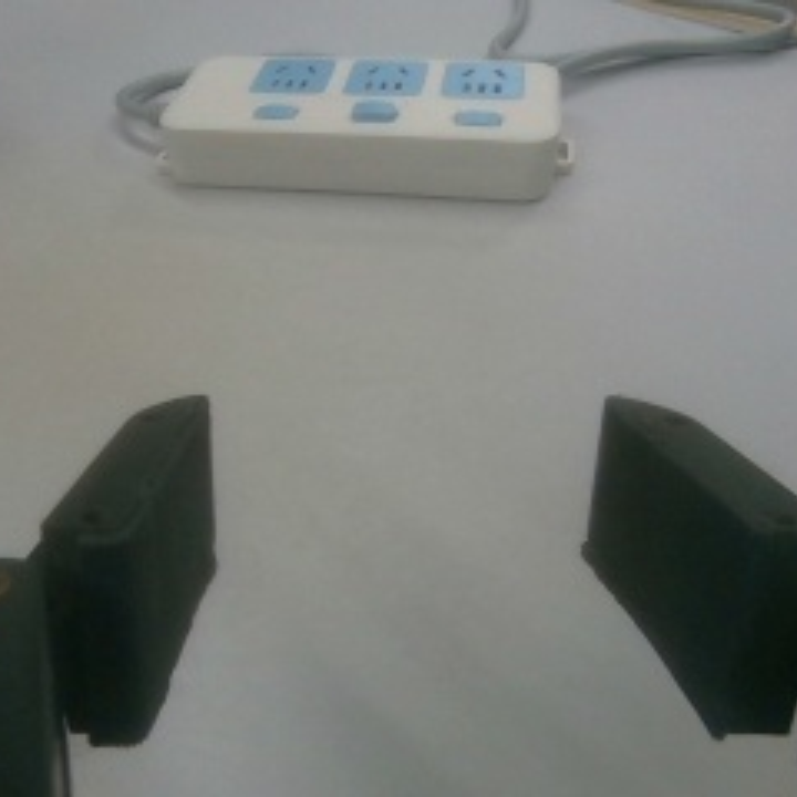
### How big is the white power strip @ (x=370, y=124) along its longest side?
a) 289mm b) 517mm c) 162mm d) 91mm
c)

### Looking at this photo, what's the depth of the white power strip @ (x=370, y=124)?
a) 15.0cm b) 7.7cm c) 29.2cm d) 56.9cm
c)

